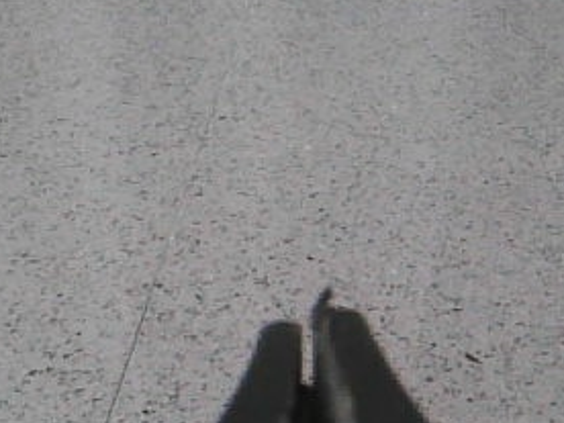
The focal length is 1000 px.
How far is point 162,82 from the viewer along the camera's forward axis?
52.0 centimetres

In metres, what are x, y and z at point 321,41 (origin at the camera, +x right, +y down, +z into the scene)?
(0.022, -0.095, 0.560)

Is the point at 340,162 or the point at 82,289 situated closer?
the point at 82,289

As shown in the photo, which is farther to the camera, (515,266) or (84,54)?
(84,54)

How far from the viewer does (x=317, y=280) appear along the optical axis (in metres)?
0.401

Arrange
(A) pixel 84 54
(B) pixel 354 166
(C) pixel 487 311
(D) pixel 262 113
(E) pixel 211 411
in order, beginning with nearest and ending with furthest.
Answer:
(E) pixel 211 411 → (C) pixel 487 311 → (B) pixel 354 166 → (D) pixel 262 113 → (A) pixel 84 54

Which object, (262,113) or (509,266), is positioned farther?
(262,113)

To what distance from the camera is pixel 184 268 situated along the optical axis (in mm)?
406

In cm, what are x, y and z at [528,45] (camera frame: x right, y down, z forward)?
(13.9, -9.3, 56.0)

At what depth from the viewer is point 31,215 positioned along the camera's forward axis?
43.2 cm

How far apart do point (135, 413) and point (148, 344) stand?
0.032 metres

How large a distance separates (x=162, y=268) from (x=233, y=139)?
0.316 ft

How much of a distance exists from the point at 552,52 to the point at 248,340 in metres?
0.280

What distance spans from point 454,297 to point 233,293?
8.6 centimetres

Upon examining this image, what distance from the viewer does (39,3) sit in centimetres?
59.2

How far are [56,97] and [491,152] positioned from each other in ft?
0.715

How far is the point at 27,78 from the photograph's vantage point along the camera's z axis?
0.522 meters

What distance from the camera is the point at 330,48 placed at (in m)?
0.554

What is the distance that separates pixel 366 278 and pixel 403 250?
0.025 meters

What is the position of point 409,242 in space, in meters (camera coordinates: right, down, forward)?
(0.053, 0.013, 0.421)

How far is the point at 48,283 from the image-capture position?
0.398m

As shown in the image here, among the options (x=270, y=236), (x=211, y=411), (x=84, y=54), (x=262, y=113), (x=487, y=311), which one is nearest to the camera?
(x=211, y=411)

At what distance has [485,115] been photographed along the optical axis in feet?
1.642
